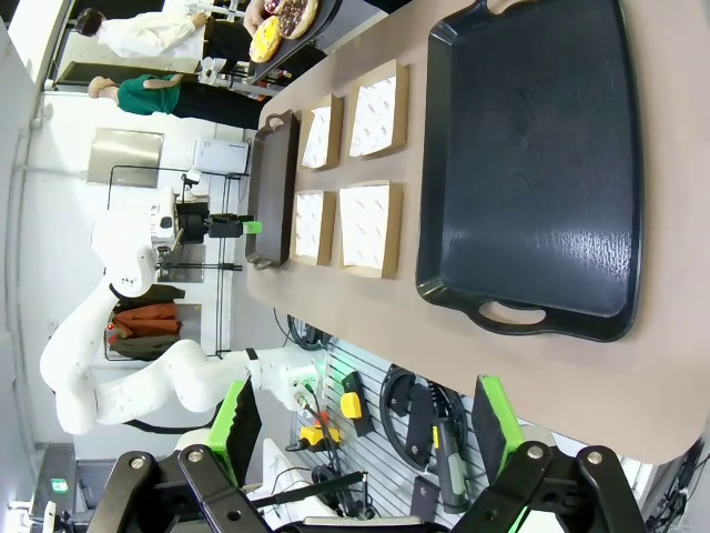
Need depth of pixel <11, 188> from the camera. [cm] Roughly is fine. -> Approx. 263 centimeters
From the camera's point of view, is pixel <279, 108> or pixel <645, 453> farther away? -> Pixel <279, 108>
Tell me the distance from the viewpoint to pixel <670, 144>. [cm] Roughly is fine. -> Approx. 26 centimeters
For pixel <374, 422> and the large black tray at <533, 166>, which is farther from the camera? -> Pixel <374, 422>
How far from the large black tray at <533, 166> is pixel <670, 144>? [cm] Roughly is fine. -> Approx. 15 centimeters
